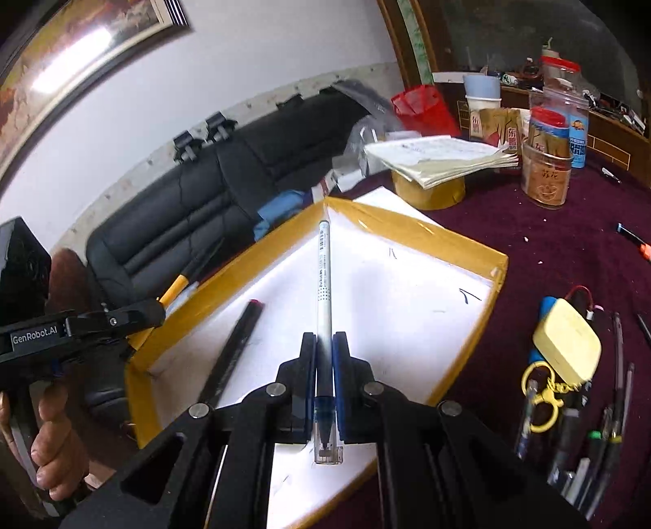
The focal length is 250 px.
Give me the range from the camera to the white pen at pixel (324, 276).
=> 15.5 cm
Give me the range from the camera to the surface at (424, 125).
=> 85.1 cm
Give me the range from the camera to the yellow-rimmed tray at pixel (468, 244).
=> 19.7 cm
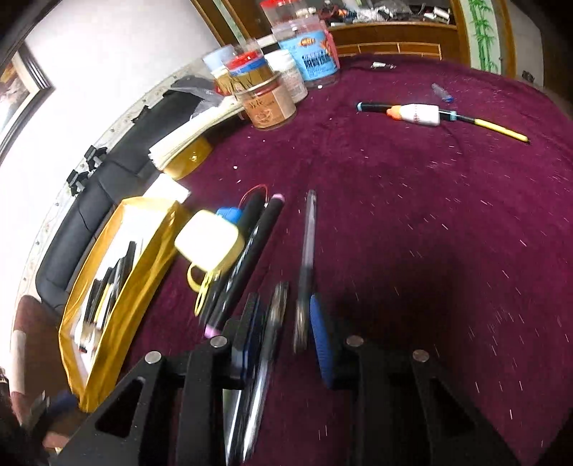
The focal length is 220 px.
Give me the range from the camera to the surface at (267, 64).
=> 25.8 cm
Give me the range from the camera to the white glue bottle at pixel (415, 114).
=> 20.6 cm
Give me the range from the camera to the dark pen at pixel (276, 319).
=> 15.4 cm
